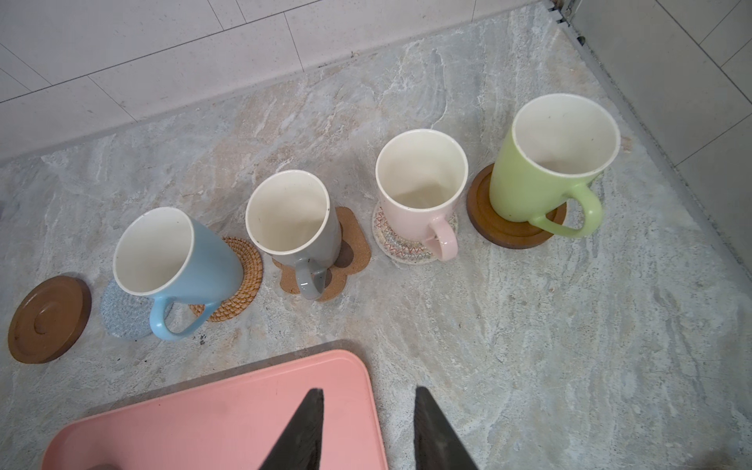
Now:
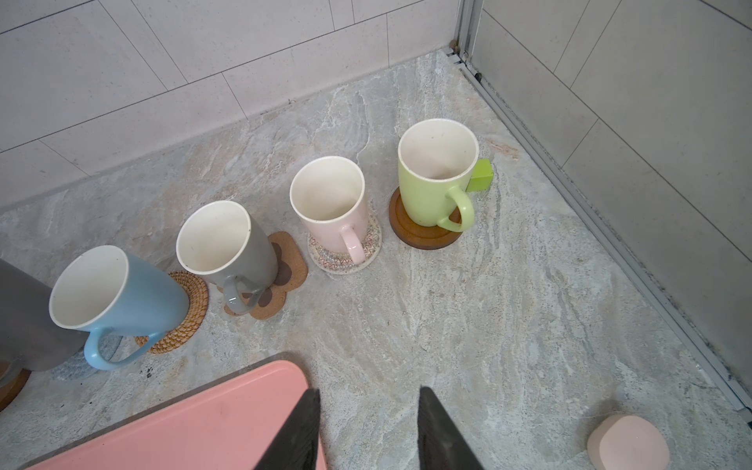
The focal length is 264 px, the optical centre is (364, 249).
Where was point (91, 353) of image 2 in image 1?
[156, 322]
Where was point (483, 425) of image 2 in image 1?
[562, 454]
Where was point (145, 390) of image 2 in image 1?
[198, 357]
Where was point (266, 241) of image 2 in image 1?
[336, 220]
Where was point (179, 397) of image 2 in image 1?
[233, 369]
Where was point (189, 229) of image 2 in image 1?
[258, 199]
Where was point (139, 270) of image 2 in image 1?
[202, 238]
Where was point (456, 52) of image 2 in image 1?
[557, 7]
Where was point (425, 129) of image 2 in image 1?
[544, 105]
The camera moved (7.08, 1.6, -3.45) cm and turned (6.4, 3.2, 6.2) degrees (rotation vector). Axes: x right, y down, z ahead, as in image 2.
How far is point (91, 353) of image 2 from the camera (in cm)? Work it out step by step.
Same point in image 1: (156, 322)
Lens distortion: small
Corrected for the turn = (156, 322) rotated by (-6.4, -3.2, -6.2) degrees = (133, 385)
Shift in x = 133 - 91 = 42 px
Pixels from centre = 133 - 364 = -231 px
Depth = (focal length · move right - pixels from centre · move ahead) / shift = (264 · 7.08 - (-231) · (-3.45)) / 42 = (1869.12 - 796.95) / 42 = 1072.17 / 42 = 25.5 cm
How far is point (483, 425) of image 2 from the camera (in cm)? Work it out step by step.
Same point in image 1: (562, 454)
Lens distortion: small, but non-square pixels can throw off triangulation
Estimated depth ≈ 27.2 cm
